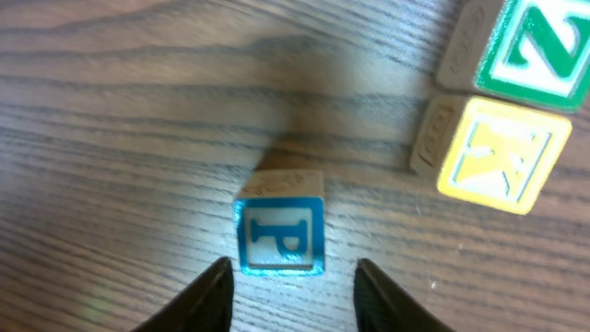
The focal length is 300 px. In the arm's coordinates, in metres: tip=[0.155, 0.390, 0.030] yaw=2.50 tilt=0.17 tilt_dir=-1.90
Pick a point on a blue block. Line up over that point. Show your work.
Blue block: pixel (279, 222)
Spot straight below the gripper: (291, 274)
Error right in the image ≈ -0.003 m
Error up in the image ≈ 0.019 m
Image right, in the arm's axes = (cos(yaw), sin(yaw)) = (cos(2.50), sin(2.50)) = (-0.801, 0.598)
Image up, in the arm's axes = (-sin(yaw), cos(yaw)) = (-0.598, -0.801)
Move = error right × image right + error up × image up = -0.003 × (-0.801, 0.598) + 0.019 × (-0.598, -0.801) = (-0.009, -0.017) m
Goal = tip + move = (0.155, 0.390) + (-0.009, -0.017) = (0.146, 0.373) m
Distance to move = √((-0.009)² + (-0.017)²) = 0.019 m
Lined up to begin with (within 0.02 m)? 0.019 < 0.02, so yes
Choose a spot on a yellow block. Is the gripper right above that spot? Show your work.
Yellow block: pixel (499, 147)
Spot straight below the gripper: (291, 274)
Error right in the image ≈ 0.060 m
Error up in the image ≈ 0.041 m
Image right, in the arm's axes = (cos(yaw), sin(yaw)) = (cos(2.50), sin(2.50)) = (-0.801, 0.598)
Image up, in the arm's axes = (-sin(yaw), cos(yaw)) = (-0.598, -0.801)
Move = error right × image right + error up × image up = 0.060 × (-0.801, 0.598) + 0.041 × (-0.598, -0.801) = (-0.073, 0.003) m
Goal = tip + move = (0.155, 0.390) + (-0.073, 0.003) = (0.082, 0.393) m
Distance to move = √((-0.073)² + 0.003²) = 0.073 m
Lined up (within 0.02 m)? 0.073 ≥ 0.02, so no
